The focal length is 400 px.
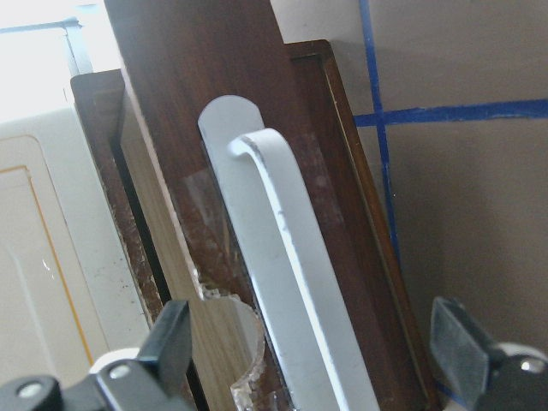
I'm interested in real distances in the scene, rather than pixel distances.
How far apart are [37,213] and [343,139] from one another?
23.1cm

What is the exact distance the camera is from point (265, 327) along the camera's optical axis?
0.16 m

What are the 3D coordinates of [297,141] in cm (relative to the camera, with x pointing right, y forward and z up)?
(0.7, 17.9, 2.8)

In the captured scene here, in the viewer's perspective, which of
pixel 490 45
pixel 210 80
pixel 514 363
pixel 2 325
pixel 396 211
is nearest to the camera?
pixel 514 363

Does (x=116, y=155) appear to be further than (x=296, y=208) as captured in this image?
Yes

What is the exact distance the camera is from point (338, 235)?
7.29 inches

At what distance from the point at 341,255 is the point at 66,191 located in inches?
7.25

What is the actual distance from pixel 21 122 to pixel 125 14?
142 mm

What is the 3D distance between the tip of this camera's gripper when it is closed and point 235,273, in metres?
0.03

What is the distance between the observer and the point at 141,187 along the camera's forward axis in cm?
27.0

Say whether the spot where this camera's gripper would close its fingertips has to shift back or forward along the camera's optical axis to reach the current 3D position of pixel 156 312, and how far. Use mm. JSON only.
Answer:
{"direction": "forward", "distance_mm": 108}

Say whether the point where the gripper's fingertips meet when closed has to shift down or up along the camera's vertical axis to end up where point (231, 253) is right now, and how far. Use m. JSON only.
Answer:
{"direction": "up", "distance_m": 0.018}

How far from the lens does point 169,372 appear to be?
0.381 ft

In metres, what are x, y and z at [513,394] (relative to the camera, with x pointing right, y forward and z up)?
(0.047, 0.081, -0.039)

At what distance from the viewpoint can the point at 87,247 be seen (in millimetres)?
260

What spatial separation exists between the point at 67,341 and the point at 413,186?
0.860 ft

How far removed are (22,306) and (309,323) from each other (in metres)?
0.19

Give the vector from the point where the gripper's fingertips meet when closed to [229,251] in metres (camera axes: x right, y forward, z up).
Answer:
(-0.032, 0.004, 0.019)

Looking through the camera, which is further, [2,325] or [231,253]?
[2,325]

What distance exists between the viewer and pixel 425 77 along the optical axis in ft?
0.87

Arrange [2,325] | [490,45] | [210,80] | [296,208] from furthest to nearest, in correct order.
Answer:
[2,325]
[490,45]
[210,80]
[296,208]

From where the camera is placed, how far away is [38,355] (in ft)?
0.81

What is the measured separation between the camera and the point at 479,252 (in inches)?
10.63

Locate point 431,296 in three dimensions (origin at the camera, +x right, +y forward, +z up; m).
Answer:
(0.123, 0.325, -0.075)

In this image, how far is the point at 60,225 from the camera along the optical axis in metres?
0.26

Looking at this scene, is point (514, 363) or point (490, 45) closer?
point (514, 363)

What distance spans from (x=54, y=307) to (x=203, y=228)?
0.15 metres
